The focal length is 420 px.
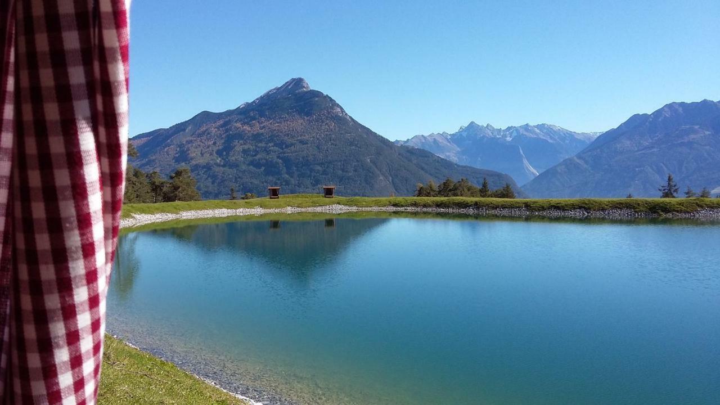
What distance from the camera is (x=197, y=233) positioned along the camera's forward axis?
3647 centimetres

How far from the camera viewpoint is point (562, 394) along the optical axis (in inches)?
351

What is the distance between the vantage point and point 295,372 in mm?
9656

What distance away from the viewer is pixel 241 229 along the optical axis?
3994cm

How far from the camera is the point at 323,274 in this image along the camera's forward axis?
20.9 m

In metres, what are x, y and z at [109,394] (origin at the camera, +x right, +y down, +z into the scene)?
(-3.52, 2.69, 5.86)

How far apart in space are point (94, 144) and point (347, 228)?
39.7 meters

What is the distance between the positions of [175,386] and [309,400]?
2.60 metres

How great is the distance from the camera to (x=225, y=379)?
9102 mm

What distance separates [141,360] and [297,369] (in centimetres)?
335

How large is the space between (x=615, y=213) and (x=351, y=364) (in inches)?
1976

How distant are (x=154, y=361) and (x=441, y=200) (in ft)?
184

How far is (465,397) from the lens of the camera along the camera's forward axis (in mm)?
8711

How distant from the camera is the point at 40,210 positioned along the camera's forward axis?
643mm

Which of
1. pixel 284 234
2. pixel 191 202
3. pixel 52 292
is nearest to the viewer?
pixel 52 292

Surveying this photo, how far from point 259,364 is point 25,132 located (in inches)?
411

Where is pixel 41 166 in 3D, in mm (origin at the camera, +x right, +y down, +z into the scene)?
(-488, -55, 639)

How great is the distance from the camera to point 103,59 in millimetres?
668

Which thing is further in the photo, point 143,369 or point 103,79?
point 143,369

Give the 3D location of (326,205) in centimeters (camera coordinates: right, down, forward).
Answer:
(-526, 40, 6544)

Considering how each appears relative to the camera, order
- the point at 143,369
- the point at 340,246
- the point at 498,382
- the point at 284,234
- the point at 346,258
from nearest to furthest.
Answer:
1. the point at 143,369
2. the point at 498,382
3. the point at 346,258
4. the point at 340,246
5. the point at 284,234

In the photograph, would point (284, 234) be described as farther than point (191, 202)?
No

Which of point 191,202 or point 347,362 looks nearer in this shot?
point 347,362
